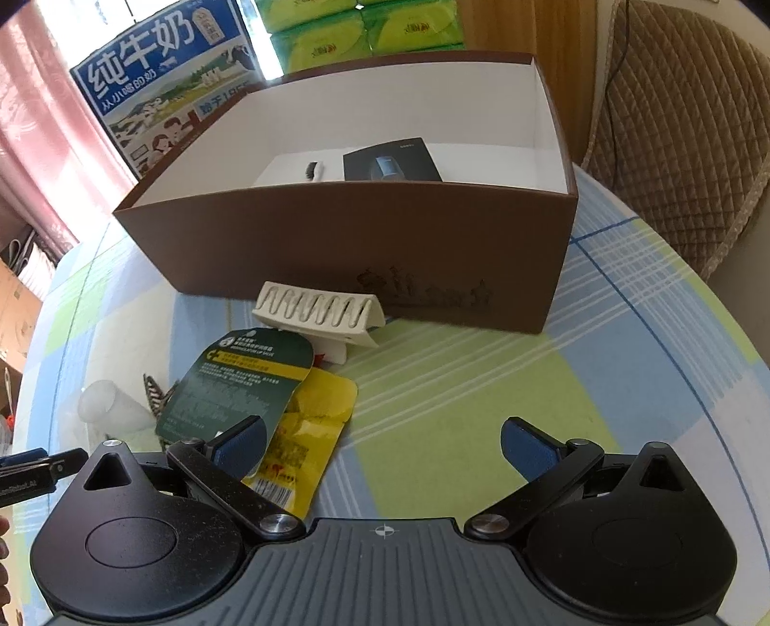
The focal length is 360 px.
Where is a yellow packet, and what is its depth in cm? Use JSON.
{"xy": [308, 433], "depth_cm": 21.7}
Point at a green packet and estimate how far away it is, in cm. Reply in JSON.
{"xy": [240, 380], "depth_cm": 22.4}
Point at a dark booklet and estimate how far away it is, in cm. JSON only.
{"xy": [392, 161], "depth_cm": 29.4}
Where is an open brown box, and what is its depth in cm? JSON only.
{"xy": [347, 245], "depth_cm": 20.5}
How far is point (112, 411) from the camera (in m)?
0.200
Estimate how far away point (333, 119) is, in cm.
37.5
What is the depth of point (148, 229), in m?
0.240
